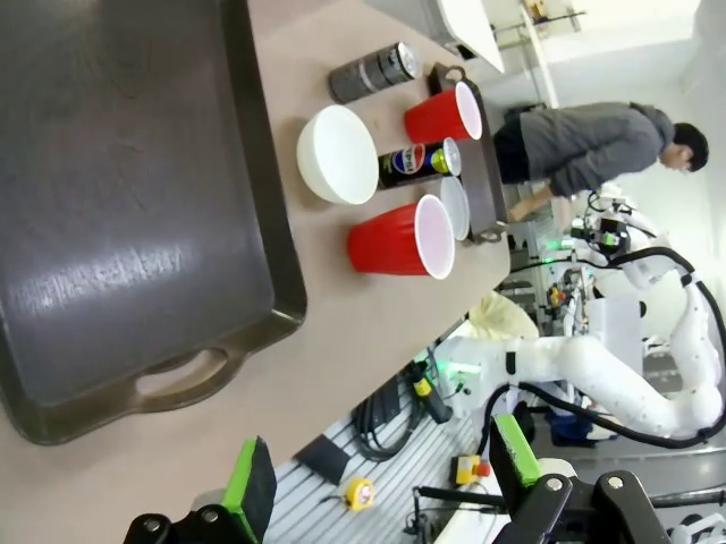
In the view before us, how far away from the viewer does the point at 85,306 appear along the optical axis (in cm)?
25.7

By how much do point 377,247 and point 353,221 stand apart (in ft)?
0.238

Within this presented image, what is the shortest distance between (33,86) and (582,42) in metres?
4.076

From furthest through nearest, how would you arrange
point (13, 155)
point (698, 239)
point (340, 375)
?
point (698, 239), point (340, 375), point (13, 155)

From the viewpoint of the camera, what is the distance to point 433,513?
86.0cm

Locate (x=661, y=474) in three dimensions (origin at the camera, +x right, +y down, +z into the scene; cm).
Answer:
(279.0, 175.5, 267.2)

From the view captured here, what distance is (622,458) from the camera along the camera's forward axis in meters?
3.021

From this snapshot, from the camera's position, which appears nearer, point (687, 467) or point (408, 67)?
point (408, 67)

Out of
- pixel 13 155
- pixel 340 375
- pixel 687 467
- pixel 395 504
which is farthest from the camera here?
pixel 687 467

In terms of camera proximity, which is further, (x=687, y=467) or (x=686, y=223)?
(x=686, y=223)

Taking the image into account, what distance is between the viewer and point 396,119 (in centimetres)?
62.2

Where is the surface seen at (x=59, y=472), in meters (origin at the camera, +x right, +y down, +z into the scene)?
(-0.210, 0.137, 0.217)

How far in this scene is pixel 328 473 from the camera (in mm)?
645

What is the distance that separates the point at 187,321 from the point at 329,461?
0.419 metres

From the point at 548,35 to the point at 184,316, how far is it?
406.8cm

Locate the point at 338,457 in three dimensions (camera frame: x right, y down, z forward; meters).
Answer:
(-0.026, 0.300, 0.656)

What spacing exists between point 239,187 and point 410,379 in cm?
60.9

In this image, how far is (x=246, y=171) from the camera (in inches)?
15.67

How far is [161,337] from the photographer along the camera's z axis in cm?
31.3

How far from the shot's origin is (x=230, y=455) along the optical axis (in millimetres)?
357

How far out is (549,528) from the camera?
2.90 inches

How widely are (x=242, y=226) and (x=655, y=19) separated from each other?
4.162 meters

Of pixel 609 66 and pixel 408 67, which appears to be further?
pixel 609 66
